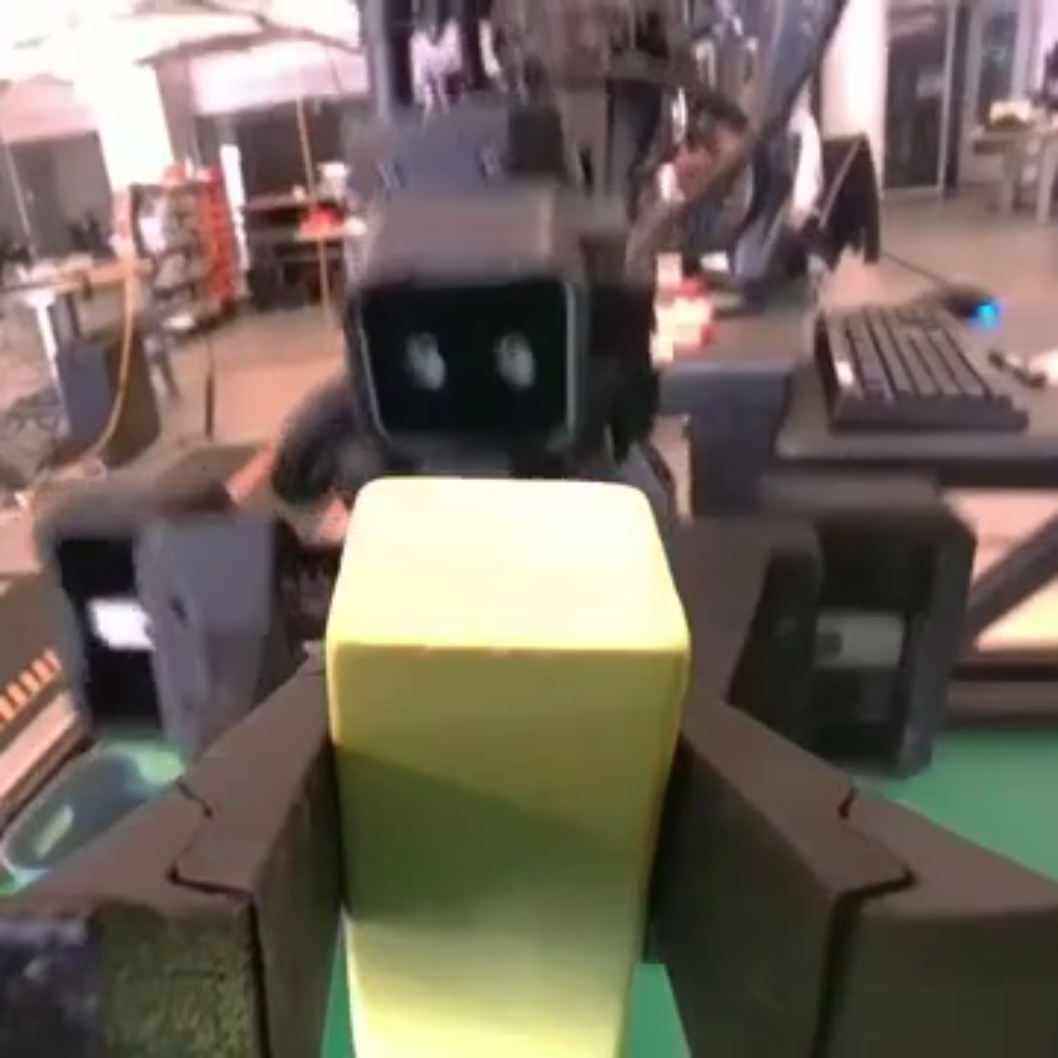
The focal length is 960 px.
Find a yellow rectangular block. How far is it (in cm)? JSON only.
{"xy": [501, 747], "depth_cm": 8.0}
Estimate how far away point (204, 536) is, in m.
0.190
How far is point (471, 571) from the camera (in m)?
0.083
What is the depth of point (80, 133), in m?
5.152
